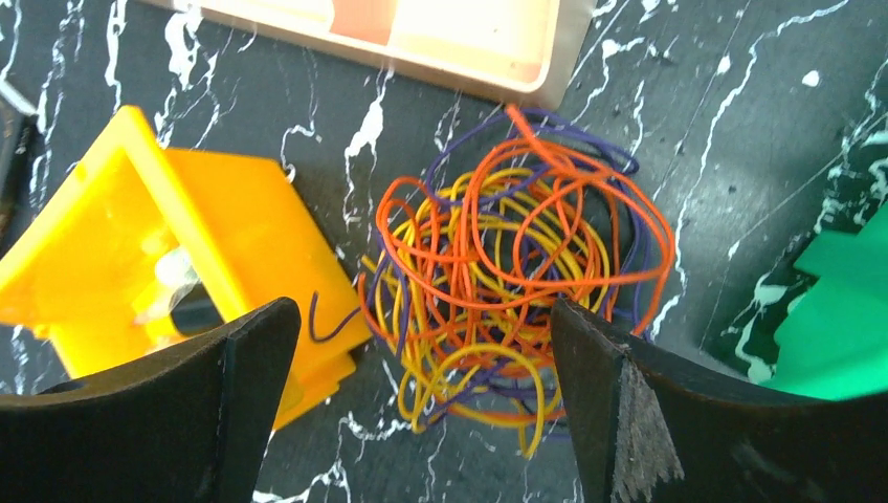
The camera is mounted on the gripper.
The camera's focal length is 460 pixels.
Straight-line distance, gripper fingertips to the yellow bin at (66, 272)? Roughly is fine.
The fingertips are 18 centimeters from the yellow bin.

